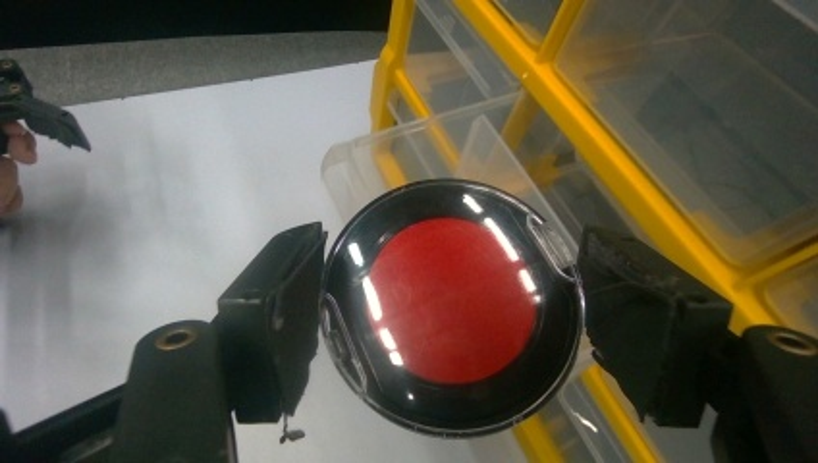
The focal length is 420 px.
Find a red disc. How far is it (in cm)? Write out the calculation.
Location: (450, 292)
Endpoints: (410, 226), (491, 372)
Size in pixels = sqrt((491 - 410)^2 + (372 - 226)^2) = 167 px
Actual size: about 3.3 cm
Depth = focal length * actual size / size in pixels = 420 * 3.3 / 167 = 8.3 cm
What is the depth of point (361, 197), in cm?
16.3
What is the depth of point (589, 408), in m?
0.224
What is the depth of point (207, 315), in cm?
32.0
